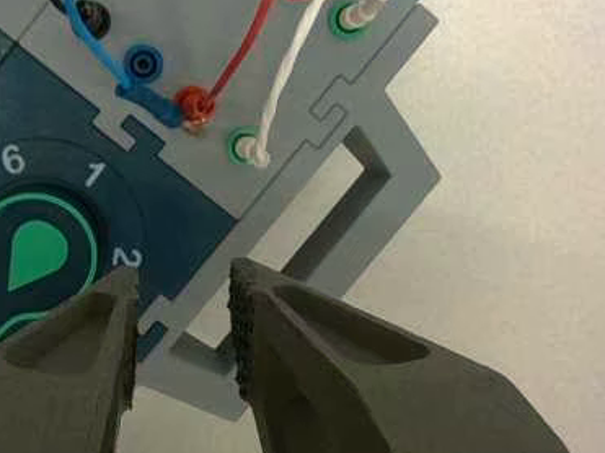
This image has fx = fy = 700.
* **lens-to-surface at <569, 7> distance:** 35.9 centimetres
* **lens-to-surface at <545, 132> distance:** 36.7 centimetres
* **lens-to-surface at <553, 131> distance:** 36.8 centimetres
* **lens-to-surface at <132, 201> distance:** 23.8 centimetres
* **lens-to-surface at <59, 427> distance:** 7.1 centimetres
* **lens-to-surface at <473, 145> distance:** 36.0 centimetres
